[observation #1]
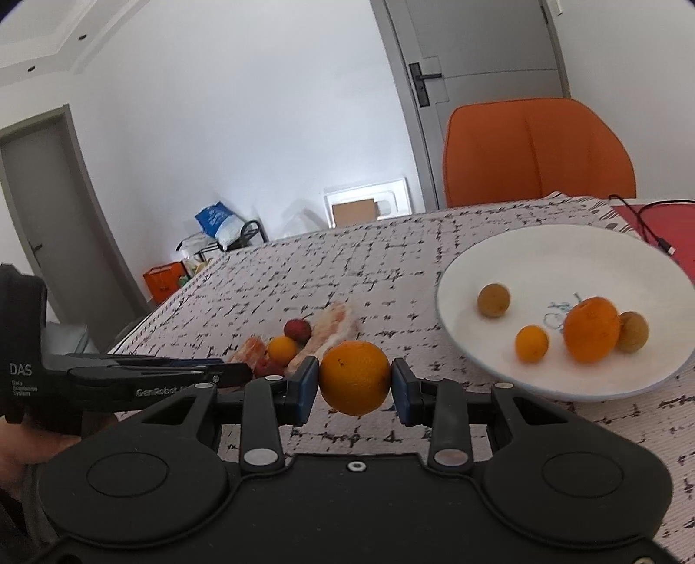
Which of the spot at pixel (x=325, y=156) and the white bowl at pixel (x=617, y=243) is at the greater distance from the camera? spot at pixel (x=325, y=156)
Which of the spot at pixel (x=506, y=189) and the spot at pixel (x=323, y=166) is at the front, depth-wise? spot at pixel (x=506, y=189)
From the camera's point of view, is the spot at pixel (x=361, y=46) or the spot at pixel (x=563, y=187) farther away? spot at pixel (x=361, y=46)
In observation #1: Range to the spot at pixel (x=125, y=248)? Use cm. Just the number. 238
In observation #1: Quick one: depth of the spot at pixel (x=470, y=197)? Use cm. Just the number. 62
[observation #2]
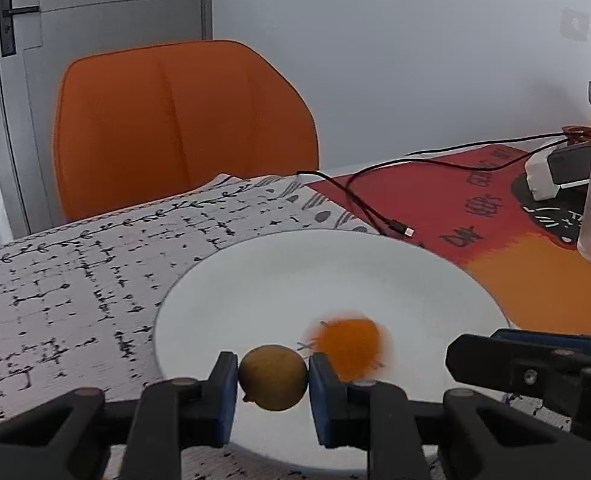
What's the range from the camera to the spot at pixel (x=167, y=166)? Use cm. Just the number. 72
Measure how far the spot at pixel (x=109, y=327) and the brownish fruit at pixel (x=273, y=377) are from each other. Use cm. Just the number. 20
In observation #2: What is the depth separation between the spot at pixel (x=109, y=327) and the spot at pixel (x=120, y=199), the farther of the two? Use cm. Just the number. 35
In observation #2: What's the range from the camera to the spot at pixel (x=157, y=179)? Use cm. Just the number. 70
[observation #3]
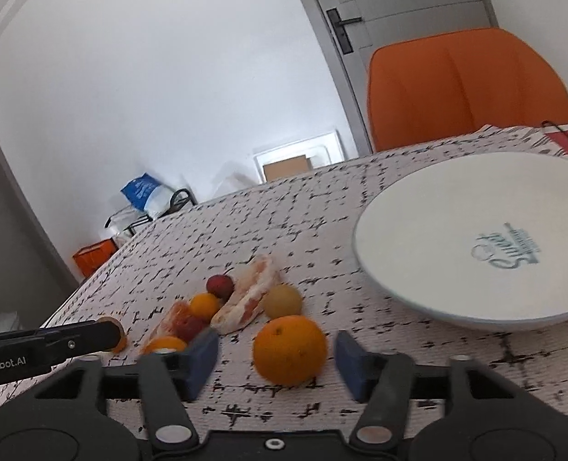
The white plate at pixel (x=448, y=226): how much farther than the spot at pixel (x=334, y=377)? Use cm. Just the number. 7
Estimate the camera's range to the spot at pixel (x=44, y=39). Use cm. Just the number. 165
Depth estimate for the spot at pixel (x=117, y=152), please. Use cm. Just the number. 201
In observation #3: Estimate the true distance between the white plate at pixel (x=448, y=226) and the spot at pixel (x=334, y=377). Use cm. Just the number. 15
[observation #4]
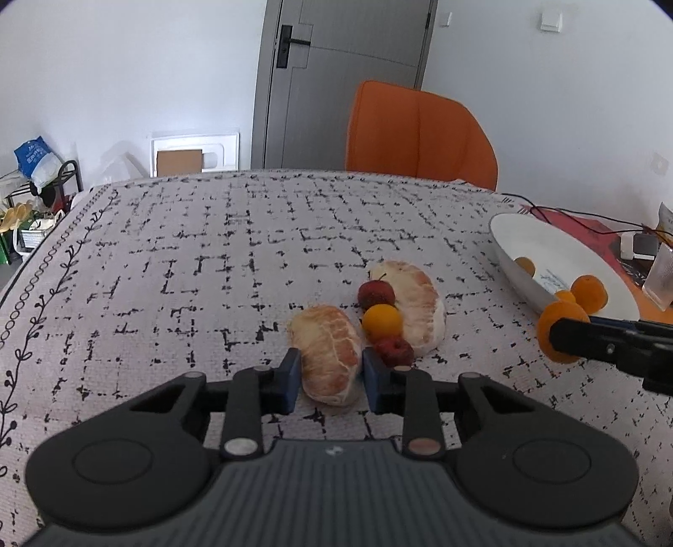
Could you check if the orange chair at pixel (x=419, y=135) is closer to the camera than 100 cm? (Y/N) Y.
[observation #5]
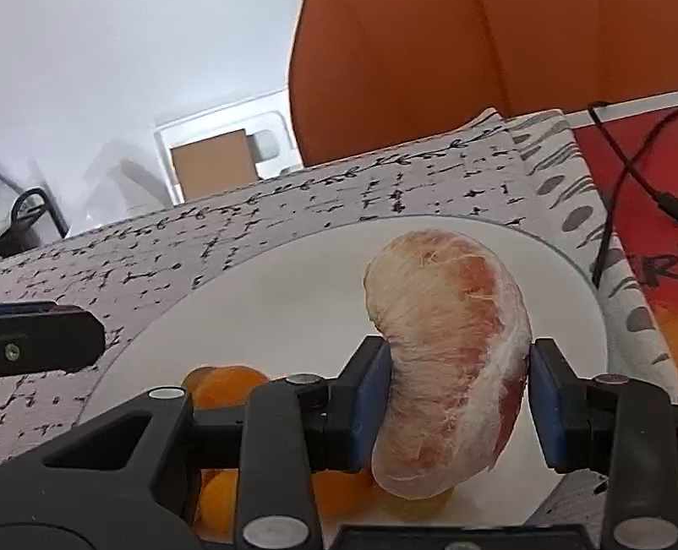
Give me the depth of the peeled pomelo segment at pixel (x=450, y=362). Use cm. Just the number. 13
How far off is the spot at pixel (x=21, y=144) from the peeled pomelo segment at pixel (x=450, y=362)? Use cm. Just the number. 211
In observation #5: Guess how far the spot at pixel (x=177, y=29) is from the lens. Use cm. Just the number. 165
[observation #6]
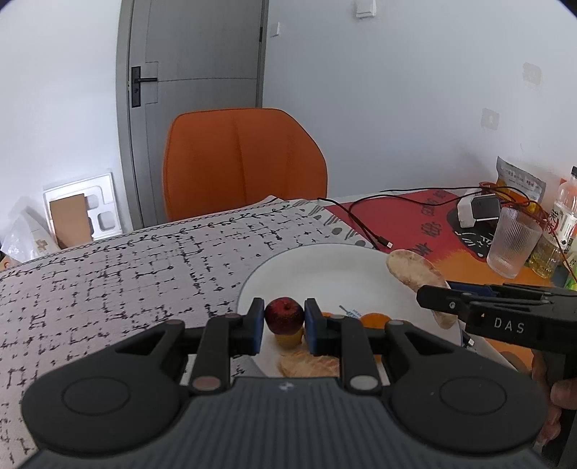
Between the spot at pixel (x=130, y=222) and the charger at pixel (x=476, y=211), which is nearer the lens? charger at pixel (x=476, y=211)
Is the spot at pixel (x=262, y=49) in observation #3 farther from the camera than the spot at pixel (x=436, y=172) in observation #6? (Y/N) Y.
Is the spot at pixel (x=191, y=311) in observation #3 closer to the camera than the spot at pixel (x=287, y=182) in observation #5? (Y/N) Y.
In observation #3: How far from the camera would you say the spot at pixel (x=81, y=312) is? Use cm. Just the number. 38
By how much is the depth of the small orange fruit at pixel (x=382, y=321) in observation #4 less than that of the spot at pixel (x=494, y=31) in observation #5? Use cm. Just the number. 50
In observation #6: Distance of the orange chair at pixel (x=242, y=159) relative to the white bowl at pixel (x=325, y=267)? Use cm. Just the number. 52
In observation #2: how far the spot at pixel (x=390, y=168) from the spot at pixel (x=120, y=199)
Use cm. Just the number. 40
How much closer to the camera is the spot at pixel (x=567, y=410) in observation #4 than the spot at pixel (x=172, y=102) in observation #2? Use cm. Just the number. 57
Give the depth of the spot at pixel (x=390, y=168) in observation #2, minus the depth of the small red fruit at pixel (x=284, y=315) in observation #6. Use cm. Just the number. 48
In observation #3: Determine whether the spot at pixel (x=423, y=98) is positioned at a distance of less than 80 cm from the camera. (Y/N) Y.
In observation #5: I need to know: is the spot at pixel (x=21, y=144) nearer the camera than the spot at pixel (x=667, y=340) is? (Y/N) N.
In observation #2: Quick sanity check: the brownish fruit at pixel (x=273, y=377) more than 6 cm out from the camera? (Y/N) Y.
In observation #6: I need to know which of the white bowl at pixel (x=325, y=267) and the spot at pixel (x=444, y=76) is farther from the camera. spot at pixel (x=444, y=76)
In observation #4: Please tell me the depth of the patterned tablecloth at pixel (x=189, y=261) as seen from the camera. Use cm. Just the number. 23
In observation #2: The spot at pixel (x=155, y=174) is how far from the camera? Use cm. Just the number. 70
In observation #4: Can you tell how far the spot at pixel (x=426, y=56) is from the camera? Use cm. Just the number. 137
